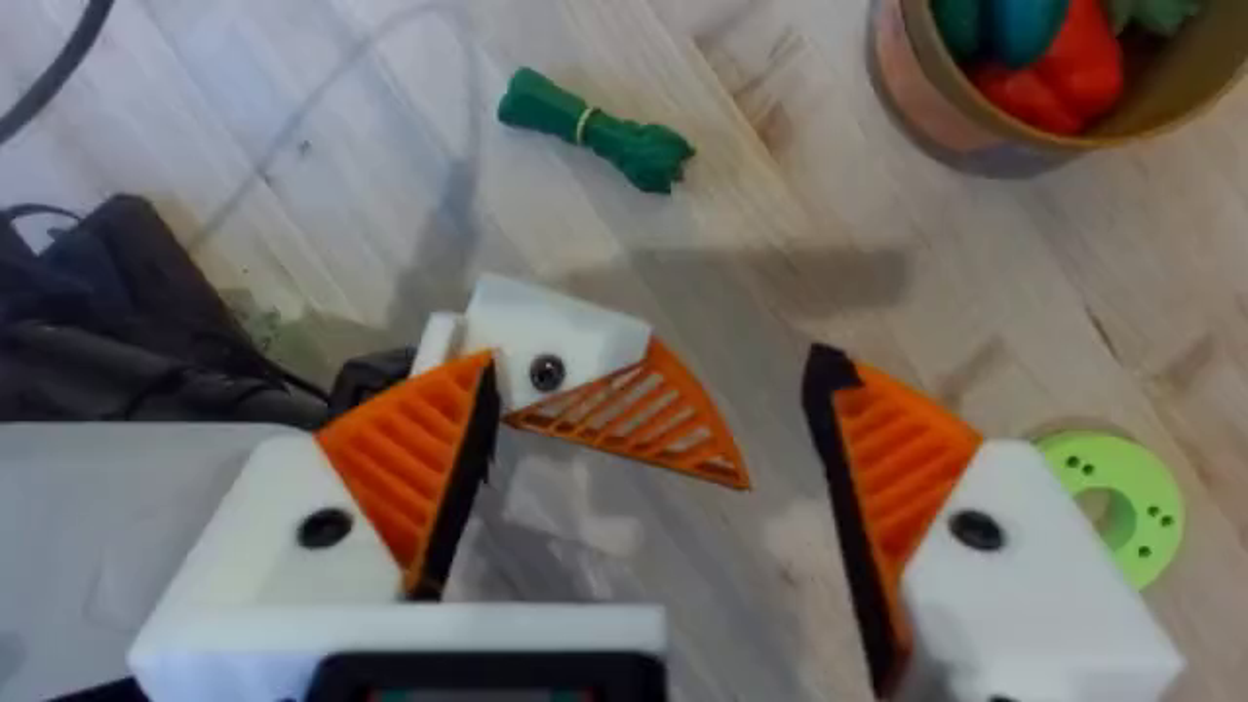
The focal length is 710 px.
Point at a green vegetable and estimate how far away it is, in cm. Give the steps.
Location: (595, 133)
Opposite edges: (507, 87), (681, 171)
Apparent span = √((681 − 507)² + (171 − 87)²) = 193 px
Actual span ≈ 9.5 cm
Depth = focal length × actual span / apparent span = 710 × 9.5 / 193 = 34.9 cm
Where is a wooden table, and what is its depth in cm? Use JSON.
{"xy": [1169, 295], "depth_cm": 36.9}
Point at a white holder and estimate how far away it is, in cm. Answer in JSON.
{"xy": [546, 346], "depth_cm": 20.4}
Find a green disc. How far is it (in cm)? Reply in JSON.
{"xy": [1108, 504], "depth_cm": 37.6}
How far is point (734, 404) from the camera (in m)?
0.384
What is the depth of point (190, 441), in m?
0.174
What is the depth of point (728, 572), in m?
0.394
